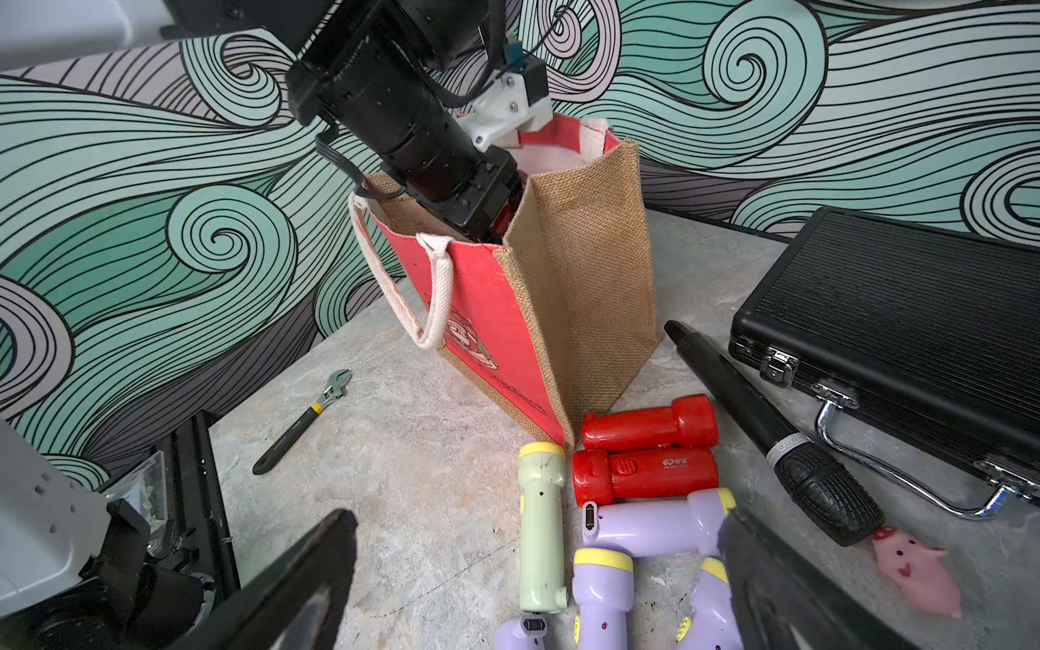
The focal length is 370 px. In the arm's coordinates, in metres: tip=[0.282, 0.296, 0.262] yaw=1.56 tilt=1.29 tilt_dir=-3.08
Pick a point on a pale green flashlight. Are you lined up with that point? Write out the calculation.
Pale green flashlight: pixel (541, 529)
Where the gripper would land if lowered vertically: below the image
Offset right in the image: about -0.046 m
Offset up in the image: about 0.080 m
Image right, in the arm's axes = (cos(yaw), sin(yaw)) = (cos(1.56), sin(1.56)) = (0.011, 1.000)
Image up, in the arm's axes = (-sin(yaw), cos(yaw)) = (-1.000, 0.011)
Move = offset right * image right + offset up * image up = -0.046 * (0.011, 1.000) + 0.080 * (-1.000, 0.011) = (-0.081, -0.045) m
Target = tip + move = (0.282, 0.296) + (-0.081, -0.045) = (0.201, 0.251) m
Length of the move = sqrt((-0.081)^2 + (-0.045)^2) = 0.093 m
Lined up (within 0.02 m)? 0.093 >= 0.02, so no
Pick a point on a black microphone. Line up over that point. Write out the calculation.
Black microphone: pixel (771, 428)
Where the gripper would land if lowered vertically: below the image
Offset right in the image: about 0.157 m
Offset up in the image: about 0.135 m
Image right, in the arm's axes = (cos(yaw), sin(yaw)) = (cos(1.56), sin(1.56)) = (0.011, 1.000)
Image up, in the arm's axes = (-sin(yaw), cos(yaw)) = (-1.000, 0.011)
Move = offset right * image right + offset up * image up = 0.157 * (0.011, 1.000) + 0.135 * (-1.000, 0.011) = (-0.133, 0.158) m
Target = tip + move = (0.282, 0.296) + (-0.133, 0.158) = (0.149, 0.454) m
Length of the move = sqrt((-0.133)^2 + 0.158^2) = 0.207 m
Already lined up (within 0.02 m)? 0.207 >= 0.02, so no
